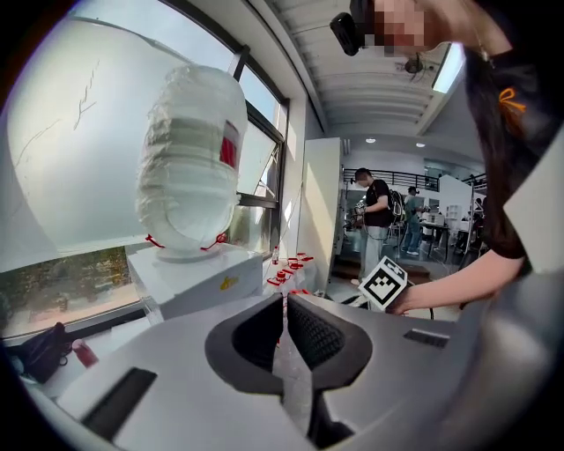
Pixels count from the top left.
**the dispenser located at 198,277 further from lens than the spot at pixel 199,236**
nope

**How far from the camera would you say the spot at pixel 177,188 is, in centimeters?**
roughly 19.9 cm

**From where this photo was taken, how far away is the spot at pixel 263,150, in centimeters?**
roughly 132.1 cm

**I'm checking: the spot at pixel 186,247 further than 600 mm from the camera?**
nope

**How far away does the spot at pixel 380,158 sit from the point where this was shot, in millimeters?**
roughly 5029 mm

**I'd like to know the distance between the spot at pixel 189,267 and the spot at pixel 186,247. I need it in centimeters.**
roughly 4.2 cm

